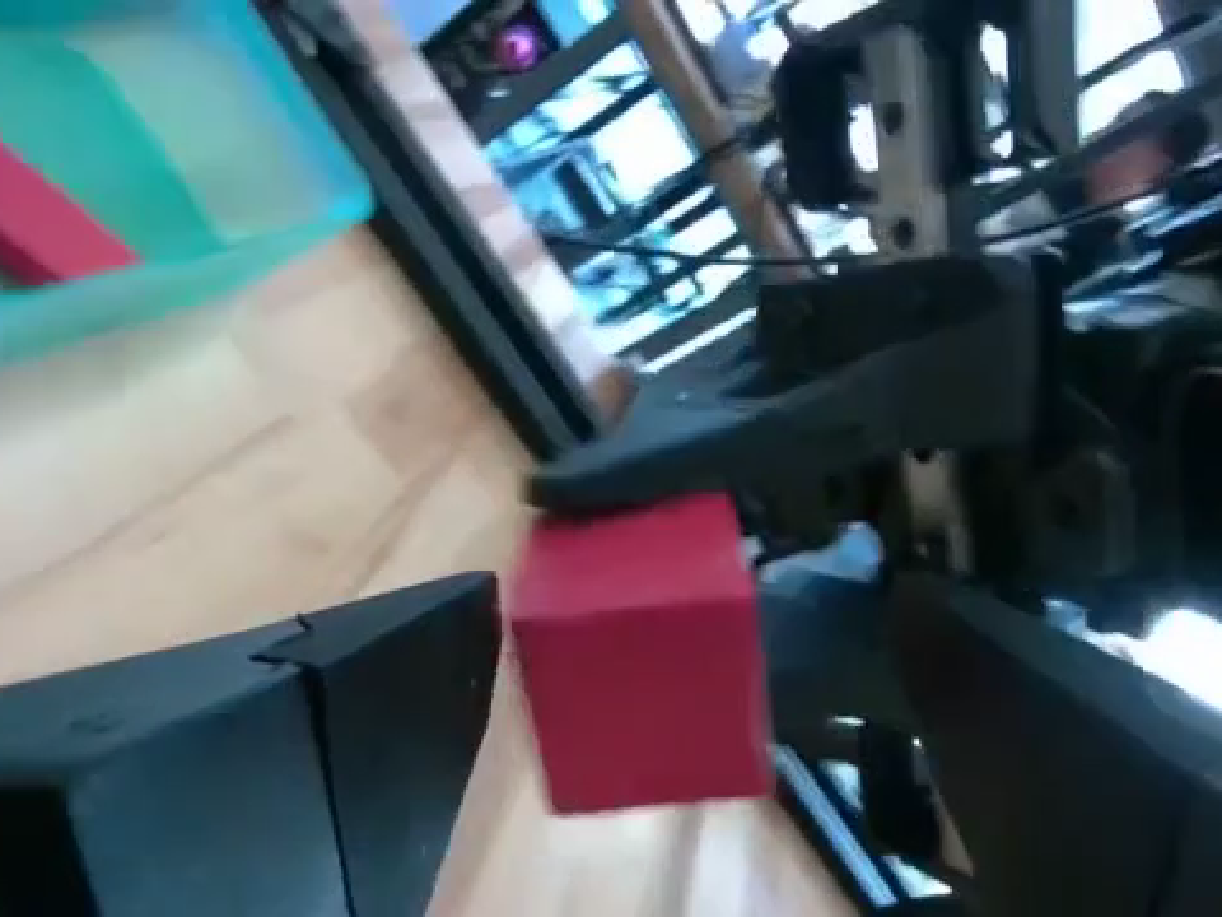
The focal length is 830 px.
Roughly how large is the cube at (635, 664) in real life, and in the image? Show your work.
Physical size: about 3.8 cm
Edge pixels: (620, 515), (651, 806)
Apparent size = sqrt((651 - 620)^2 + (806 - 515)^2) = 293 px
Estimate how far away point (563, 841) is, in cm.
35.8
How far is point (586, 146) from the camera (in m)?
2.479
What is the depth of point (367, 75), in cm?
44.9
